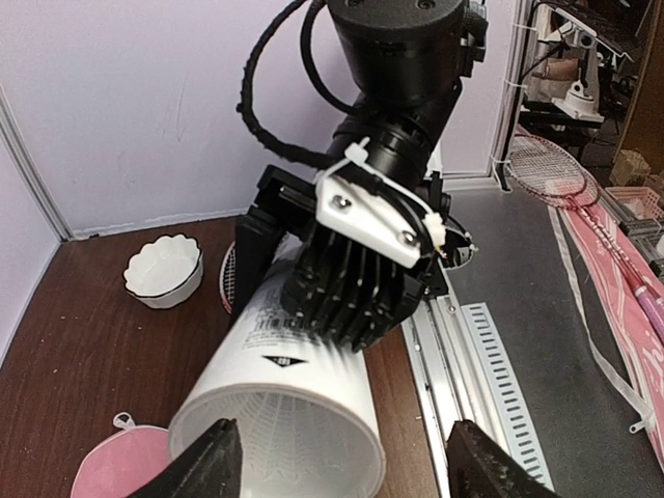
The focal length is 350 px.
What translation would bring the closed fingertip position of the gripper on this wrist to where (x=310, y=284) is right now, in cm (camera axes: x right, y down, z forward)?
(-1.0, -4.6, 0.5)

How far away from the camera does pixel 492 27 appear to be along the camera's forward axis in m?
0.485

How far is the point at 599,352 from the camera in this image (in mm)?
390

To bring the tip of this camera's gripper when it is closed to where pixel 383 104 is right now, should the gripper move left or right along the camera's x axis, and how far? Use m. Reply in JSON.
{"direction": "right", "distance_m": 0.019}

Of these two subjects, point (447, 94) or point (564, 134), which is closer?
point (447, 94)

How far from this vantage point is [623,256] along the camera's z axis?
0.494m

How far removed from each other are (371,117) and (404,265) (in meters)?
0.096

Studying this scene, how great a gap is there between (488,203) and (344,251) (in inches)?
23.88

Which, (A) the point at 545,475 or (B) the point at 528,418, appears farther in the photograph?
(B) the point at 528,418

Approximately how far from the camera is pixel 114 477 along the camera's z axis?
0.967 ft

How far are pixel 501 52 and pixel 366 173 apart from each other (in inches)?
23.58

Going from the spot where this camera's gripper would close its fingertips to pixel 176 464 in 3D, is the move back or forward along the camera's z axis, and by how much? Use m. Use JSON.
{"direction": "back", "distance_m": 0.028}

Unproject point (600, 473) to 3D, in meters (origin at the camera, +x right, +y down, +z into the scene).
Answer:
(0.302, 0.250, 0.277)

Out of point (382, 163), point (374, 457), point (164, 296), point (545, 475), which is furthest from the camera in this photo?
point (164, 296)

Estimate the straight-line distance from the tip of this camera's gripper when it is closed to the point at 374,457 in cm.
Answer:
1.0

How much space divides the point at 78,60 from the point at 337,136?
61.0 cm

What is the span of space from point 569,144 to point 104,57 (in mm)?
1495

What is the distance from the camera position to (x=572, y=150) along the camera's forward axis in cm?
122.2

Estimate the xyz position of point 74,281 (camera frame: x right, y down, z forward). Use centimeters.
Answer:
(-52.0, 4.3, 54.5)

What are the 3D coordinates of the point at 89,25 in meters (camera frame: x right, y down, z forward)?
(-0.435, -0.405, 0.401)

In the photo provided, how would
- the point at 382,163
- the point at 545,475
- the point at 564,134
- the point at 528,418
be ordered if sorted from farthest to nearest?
the point at 564,134
the point at 528,418
the point at 545,475
the point at 382,163

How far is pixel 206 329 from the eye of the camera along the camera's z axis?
0.466 metres

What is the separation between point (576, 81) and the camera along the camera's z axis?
90.6 centimetres

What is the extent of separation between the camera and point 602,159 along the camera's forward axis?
2326mm

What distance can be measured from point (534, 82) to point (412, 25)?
4.133 feet

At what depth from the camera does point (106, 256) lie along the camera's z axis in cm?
58.9

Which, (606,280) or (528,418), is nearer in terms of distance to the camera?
(528,418)
